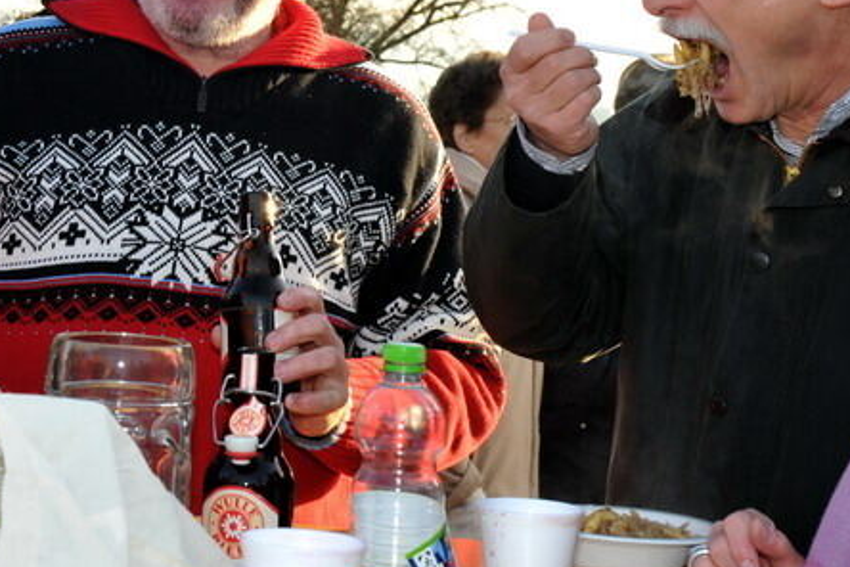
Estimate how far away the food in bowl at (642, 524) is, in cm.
268.0
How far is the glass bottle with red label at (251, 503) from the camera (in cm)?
270.5
